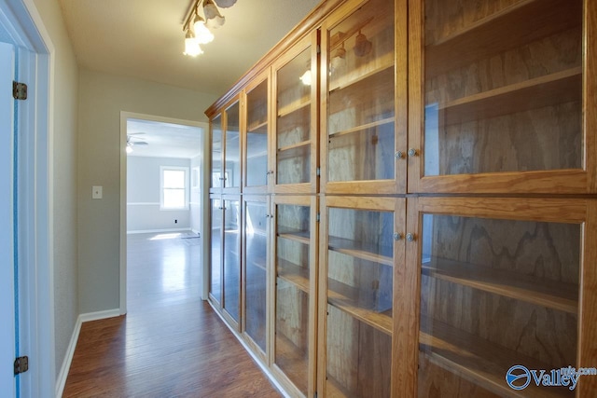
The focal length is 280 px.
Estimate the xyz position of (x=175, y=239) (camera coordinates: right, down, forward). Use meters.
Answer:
(-3.21, 1.05, 7.34)

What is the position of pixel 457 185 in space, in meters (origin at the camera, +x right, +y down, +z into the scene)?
(0.50, -0.04, 0.88)

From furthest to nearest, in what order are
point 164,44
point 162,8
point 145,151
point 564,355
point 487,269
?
point 145,151 → point 164,44 → point 162,8 → point 487,269 → point 564,355

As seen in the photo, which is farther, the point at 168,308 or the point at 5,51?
the point at 168,308

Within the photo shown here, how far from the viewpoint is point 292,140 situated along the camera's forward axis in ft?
5.82

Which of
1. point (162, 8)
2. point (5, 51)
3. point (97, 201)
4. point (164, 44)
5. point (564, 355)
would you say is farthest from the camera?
point (97, 201)

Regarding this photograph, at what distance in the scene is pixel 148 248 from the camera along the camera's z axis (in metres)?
6.05

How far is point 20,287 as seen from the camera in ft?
4.56

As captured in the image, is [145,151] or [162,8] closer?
[162,8]

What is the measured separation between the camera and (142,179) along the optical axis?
8383 mm

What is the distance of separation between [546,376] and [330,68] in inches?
55.4

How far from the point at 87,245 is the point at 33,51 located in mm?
1906

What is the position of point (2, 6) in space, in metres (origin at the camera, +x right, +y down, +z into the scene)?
(-1.14, -0.74, 1.08)

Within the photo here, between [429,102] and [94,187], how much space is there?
3.01 m

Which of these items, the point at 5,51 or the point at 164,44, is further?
the point at 164,44

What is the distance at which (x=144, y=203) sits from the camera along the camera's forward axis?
8391 millimetres

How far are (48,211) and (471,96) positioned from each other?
6.55 ft

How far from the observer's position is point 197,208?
862cm

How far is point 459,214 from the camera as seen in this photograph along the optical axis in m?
0.88

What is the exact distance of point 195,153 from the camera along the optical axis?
26.4 ft

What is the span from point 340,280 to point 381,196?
0.61m

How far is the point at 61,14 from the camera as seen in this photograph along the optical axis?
5.80 feet

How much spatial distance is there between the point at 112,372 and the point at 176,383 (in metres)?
0.50
